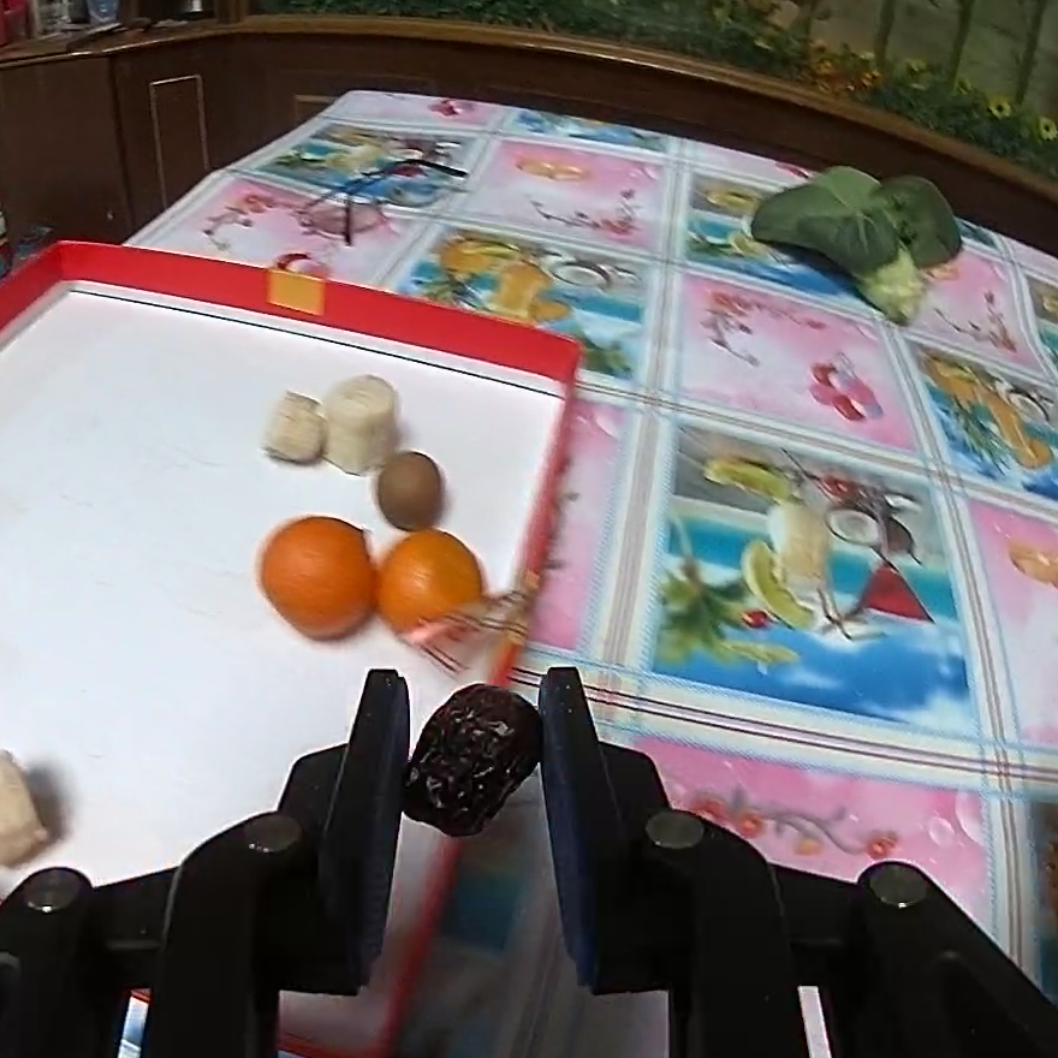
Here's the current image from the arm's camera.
breadth of the dark wrinkled date at pixel <476, 750> (m): 0.018
the small round brown fruit at pixel <409, 491> vs the dark wrinkled date at pixel <476, 750> closest: dark wrinkled date
the small round brown fruit at pixel <409, 491> to the dark wrinkled date at pixel <476, 750> straight line (m): 0.127
